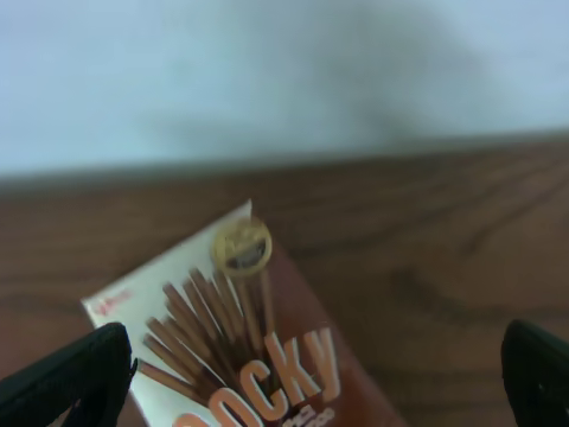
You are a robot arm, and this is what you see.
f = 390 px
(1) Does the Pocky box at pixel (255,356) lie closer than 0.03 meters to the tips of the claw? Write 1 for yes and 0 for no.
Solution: 0
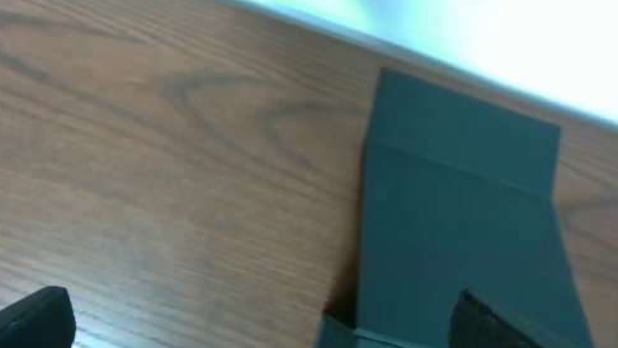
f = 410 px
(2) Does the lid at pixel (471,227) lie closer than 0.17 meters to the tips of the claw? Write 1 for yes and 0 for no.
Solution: 0
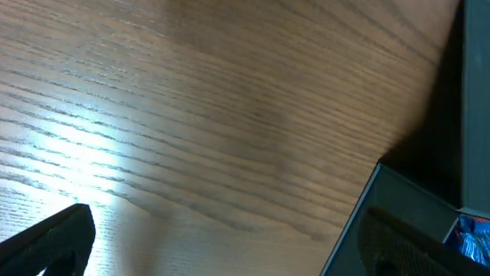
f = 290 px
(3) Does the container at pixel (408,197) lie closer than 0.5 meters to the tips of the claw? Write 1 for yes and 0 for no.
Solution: 1
